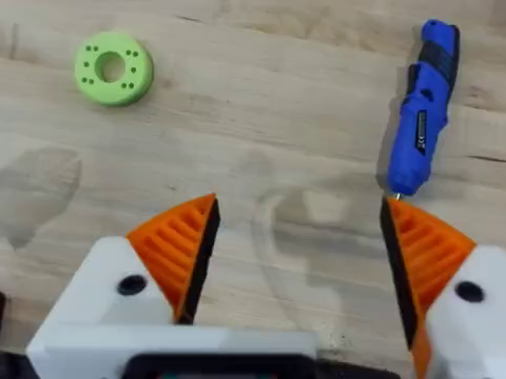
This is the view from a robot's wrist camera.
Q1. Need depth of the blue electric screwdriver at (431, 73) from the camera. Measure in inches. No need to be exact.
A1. 17 in.

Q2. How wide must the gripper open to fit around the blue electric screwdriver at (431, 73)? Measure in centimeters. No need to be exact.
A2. 5 cm.

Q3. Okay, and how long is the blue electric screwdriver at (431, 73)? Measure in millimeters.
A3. 201 mm.

